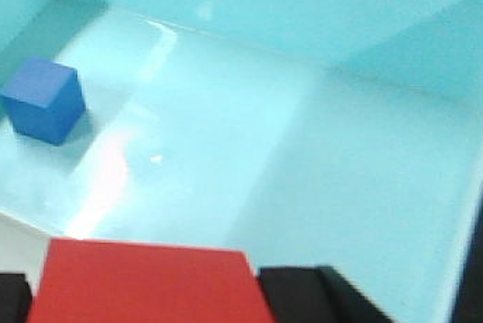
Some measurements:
Operator: Please work out how wide the small blue cube is.
Robot: 4.6 cm
Operator: Need depth of the small blue cube from the camera.
Robot: 40.2 cm
Operator: Camera-to-light turquoise rectangular plastic tub range?
Robot: 43.4 cm
